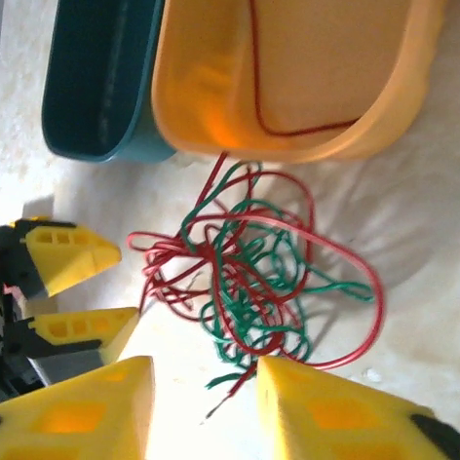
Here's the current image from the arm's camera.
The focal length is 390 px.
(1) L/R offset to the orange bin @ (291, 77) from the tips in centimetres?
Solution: right: 5.9
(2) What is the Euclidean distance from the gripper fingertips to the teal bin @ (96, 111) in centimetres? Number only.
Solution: 37.2
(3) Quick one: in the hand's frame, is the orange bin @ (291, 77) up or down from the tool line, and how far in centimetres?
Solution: up: 5.3
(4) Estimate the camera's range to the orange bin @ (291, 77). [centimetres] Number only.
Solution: 25.6
